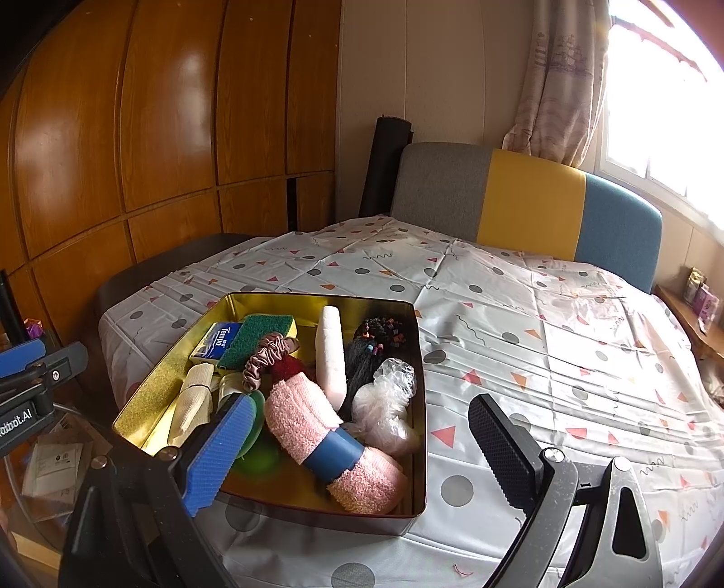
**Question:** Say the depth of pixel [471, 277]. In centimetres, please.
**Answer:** 58.2

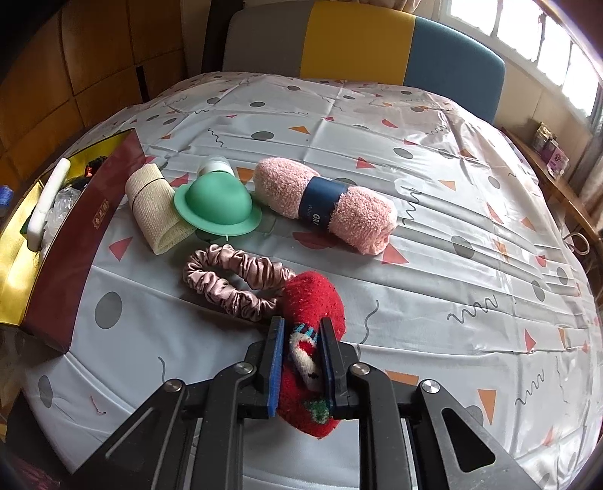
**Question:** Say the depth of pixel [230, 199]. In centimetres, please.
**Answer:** 16.4

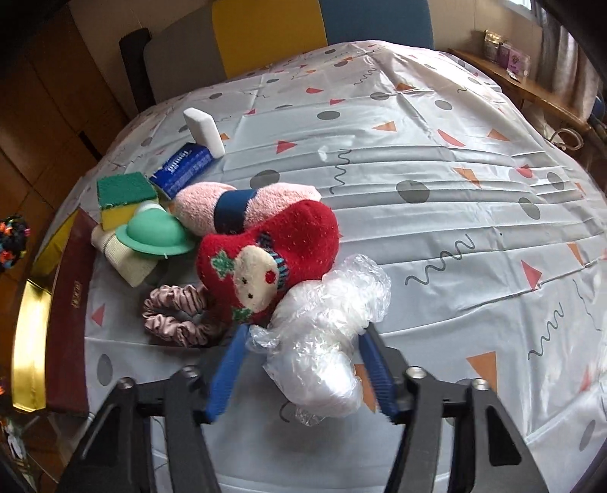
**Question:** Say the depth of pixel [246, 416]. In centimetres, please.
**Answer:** 12.0

